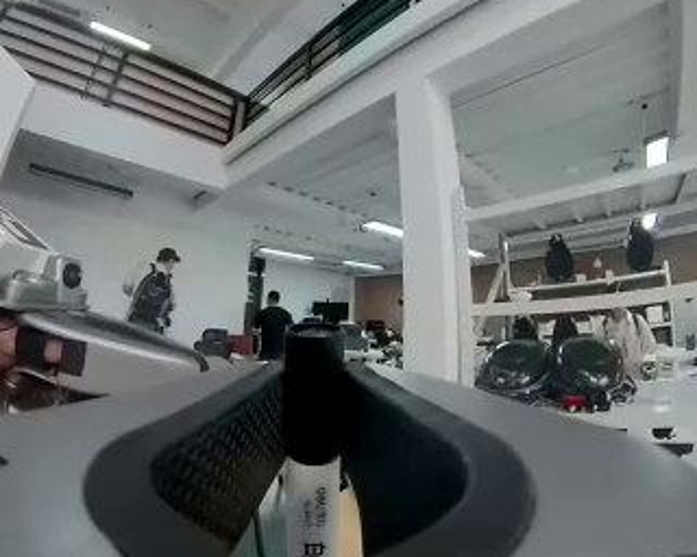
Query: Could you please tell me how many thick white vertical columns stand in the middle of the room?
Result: There is one thick white column.
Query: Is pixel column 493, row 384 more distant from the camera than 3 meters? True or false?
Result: false
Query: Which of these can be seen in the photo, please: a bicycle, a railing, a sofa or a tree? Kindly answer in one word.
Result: Railing
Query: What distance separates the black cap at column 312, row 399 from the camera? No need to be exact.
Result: ~0.1 meters
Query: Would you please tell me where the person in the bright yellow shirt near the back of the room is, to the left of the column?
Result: The person standing near the back, to the left of the column, is wearing a black shirt rather than a bright yellow one.
